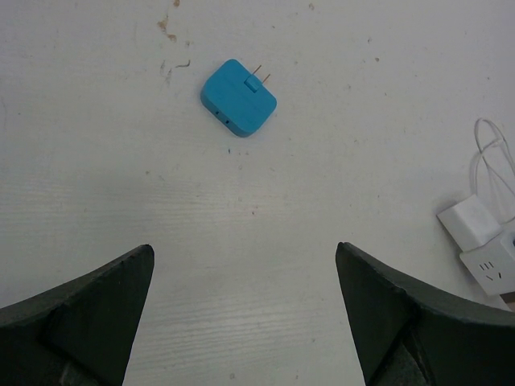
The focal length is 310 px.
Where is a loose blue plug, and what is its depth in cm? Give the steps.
Position in the image: (239, 99)
Endpoints: (217, 70), (266, 119)
Apparent size = sqrt((266 - 217)^2 + (119 - 70)^2) = 69 px
Real size: about 6.4 cm
Distance from the camera = focal length * real size / apparent size = 310 * 6.4 / 69 = 28.8 cm
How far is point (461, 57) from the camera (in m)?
0.489
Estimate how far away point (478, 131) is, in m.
0.479
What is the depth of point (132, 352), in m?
0.241
